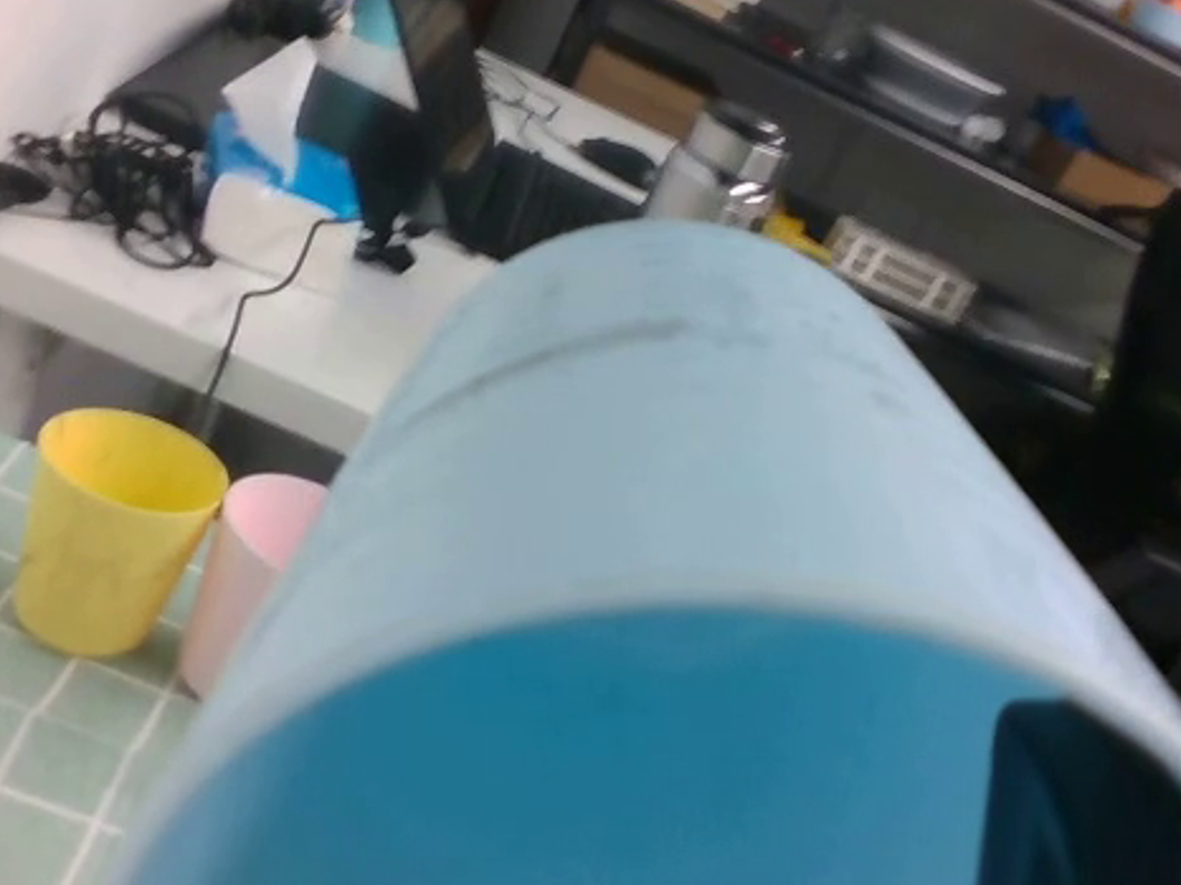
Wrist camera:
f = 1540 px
Length of the yellow cup at pixel (97,581) (longest side) (centimeters)?
10 cm
Give an estimate of the distance between the pink cup at pixel (269,510) and the yellow cup at pixel (97,581). Report lengths in centimeters.
8 cm
how wide the yellow cup at pixel (97,581) is (centimeters)?
6 cm
How far away does the yellow cup at pixel (97,581) sit from the point where this was shot (centimeters)?
62 cm
